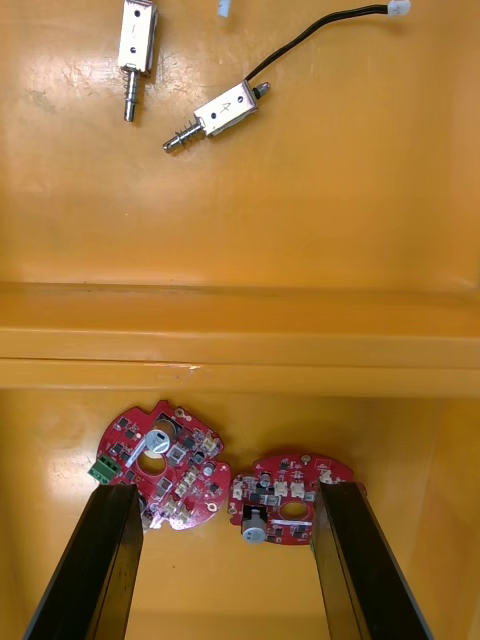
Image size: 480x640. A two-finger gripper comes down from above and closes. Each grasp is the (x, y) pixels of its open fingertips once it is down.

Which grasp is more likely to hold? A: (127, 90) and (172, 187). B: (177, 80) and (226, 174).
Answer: B

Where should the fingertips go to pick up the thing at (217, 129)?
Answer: [[199, 86], [234, 152]]

